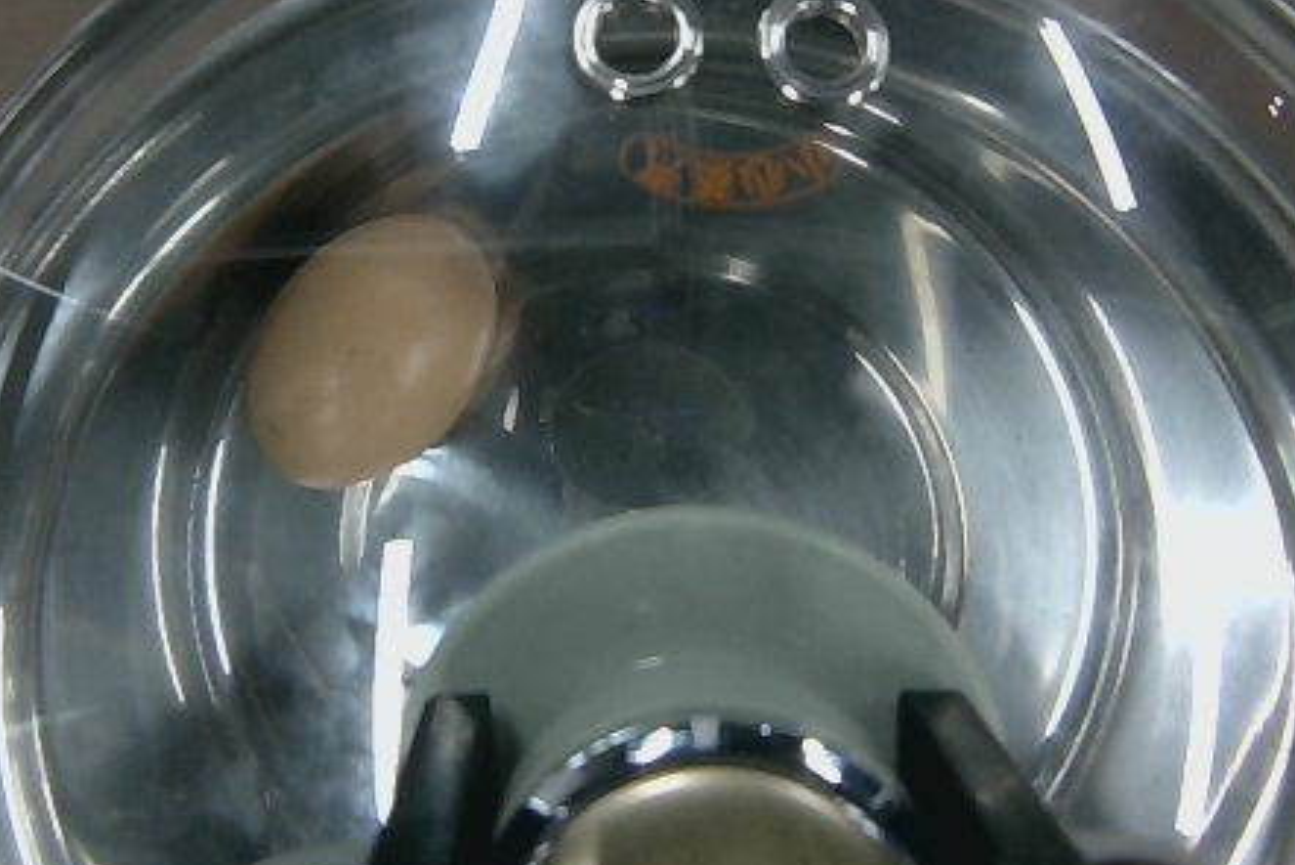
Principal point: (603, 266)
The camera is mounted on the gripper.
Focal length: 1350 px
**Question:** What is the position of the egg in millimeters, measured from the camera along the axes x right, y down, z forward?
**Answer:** [-42, 15, 248]

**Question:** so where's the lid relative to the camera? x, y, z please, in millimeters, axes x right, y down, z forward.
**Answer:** [38, -14, 236]

